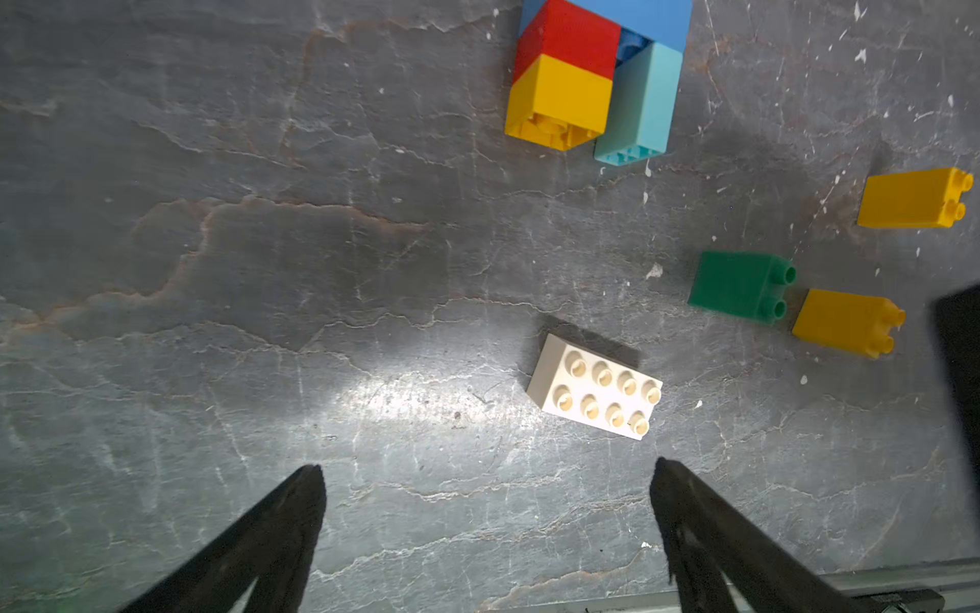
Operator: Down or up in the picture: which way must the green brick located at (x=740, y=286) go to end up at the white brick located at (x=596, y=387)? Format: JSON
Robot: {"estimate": "down"}
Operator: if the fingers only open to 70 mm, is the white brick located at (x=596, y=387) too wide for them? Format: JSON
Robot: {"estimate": false}
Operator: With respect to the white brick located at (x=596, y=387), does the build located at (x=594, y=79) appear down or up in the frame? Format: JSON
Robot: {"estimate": "up"}
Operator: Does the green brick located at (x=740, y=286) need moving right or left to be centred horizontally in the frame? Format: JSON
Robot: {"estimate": "left"}
